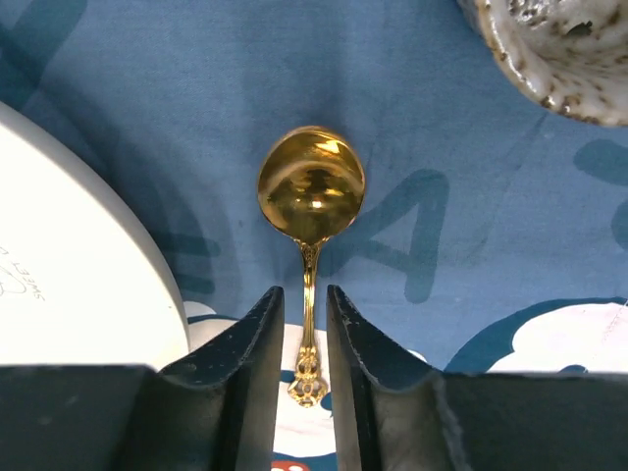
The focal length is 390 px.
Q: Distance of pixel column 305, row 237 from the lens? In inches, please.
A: Approx. 5.3 inches
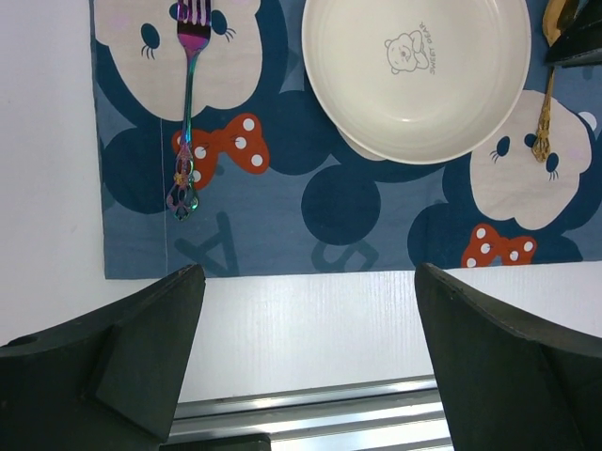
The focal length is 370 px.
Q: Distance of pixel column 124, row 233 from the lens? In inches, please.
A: Approx. 11.9 inches
